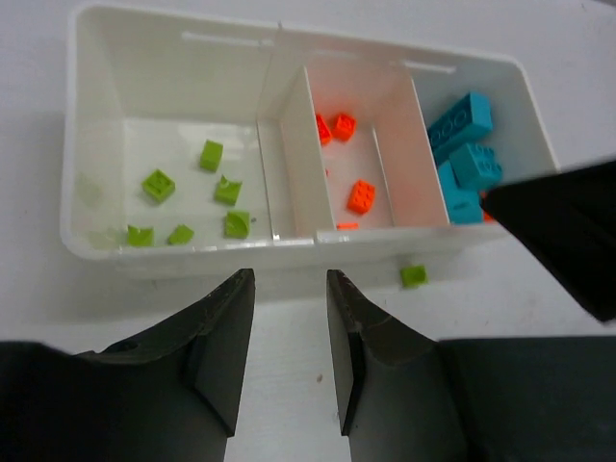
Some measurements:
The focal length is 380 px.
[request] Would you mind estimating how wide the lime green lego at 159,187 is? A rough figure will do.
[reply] Best guess: 2 cm.
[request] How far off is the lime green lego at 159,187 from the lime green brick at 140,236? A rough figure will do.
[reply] Roughly 4 cm.
